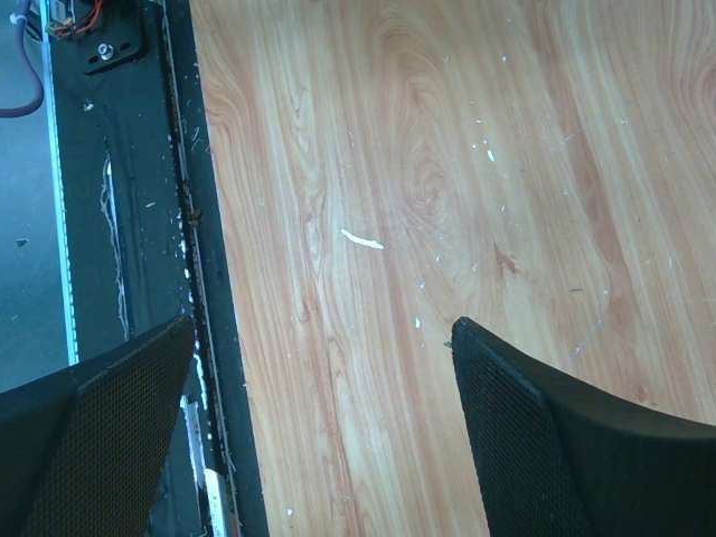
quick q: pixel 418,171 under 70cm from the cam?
yes

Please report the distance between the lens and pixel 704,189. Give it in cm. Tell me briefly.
29.7cm, roughly.

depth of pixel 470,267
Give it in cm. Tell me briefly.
It's 32.9cm away.

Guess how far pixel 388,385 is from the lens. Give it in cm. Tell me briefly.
About 33.4cm from the camera.

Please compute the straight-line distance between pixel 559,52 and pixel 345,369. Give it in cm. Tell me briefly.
Approximately 26.4cm.

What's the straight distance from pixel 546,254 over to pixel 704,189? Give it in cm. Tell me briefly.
The distance is about 9.8cm.

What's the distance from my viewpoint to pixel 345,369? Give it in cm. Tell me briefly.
It's about 34.3cm away.

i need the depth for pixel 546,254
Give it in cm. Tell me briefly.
Somewhere near 31.7cm.

